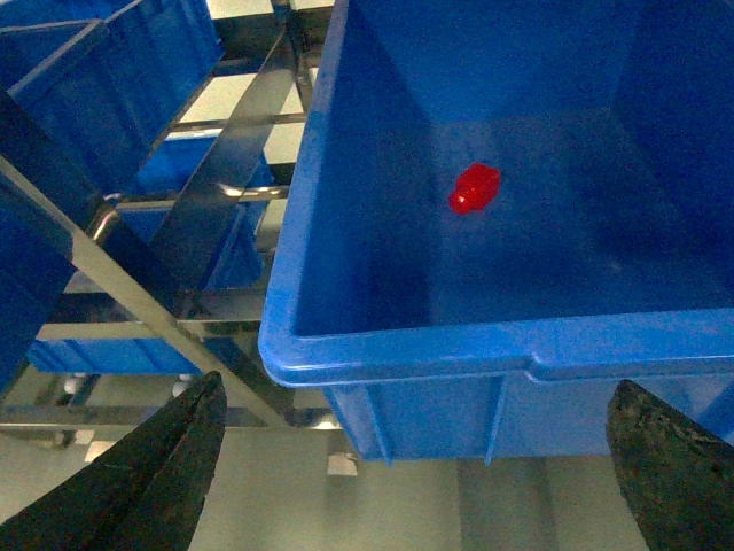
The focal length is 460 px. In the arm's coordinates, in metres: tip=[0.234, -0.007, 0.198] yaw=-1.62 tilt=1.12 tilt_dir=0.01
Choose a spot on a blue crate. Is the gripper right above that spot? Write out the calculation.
Blue crate: at (477, 333)
Spot straight below the gripper: (434, 526)
Offset right in the image ≈ 0.024 m
Offset up in the image ≈ 0.056 m
Image right, in the arm's axes = (cos(yaw), sin(yaw)) = (cos(-1.62), sin(-1.62)) = (-0.049, -0.999)
Image up, in the arm's axes = (-sin(yaw), cos(yaw)) = (0.999, -0.049)
Move = offset right × image right + offset up × image up = 0.024 × (-0.049, -0.999) + 0.056 × (0.999, -0.049) = (0.055, -0.027) m
Goal = tip + move = (0.234, -0.007) + (0.055, -0.027) = (0.289, -0.034) m
Length of the move = √(0.055² + (-0.027)²) = 0.061 m
Lined up (within 0.02 m)? 0.061 ≥ 0.02, so no
